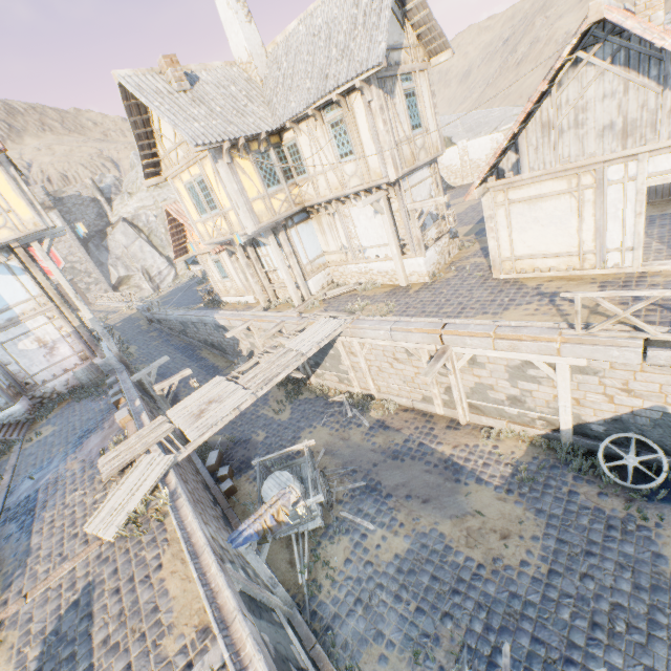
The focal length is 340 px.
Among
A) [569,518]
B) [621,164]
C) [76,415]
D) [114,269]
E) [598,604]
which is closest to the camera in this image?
[598,604]

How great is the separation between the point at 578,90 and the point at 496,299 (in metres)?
5.24

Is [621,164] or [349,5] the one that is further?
[349,5]

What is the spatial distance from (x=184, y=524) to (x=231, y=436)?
7.68 metres

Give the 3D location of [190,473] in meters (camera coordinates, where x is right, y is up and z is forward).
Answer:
(-4.79, -4.55, 11.07)

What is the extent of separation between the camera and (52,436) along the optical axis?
42.0 ft

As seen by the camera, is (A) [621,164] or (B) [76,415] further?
(B) [76,415]

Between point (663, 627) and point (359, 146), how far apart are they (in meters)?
13.6

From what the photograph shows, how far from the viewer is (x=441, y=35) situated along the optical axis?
460 inches

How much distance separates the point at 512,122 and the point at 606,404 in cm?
2786

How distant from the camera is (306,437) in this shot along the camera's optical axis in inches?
505

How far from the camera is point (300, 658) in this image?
20.0ft

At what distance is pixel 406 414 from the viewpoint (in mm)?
12062

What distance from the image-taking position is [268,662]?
14.5 ft

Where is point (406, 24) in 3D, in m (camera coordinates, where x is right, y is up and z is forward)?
(2.40, 10.53, 11.36)

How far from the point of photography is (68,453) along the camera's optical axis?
1120 centimetres

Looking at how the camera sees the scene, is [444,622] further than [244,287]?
No

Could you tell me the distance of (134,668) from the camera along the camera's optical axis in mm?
4844

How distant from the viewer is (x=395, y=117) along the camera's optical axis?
1112cm

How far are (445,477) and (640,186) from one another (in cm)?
876

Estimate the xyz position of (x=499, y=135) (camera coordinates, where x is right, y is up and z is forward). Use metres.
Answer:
(12.23, 14.89, 25.02)

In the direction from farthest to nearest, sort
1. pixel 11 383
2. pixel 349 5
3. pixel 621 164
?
pixel 11 383 > pixel 349 5 > pixel 621 164

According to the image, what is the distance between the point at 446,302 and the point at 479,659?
344 inches
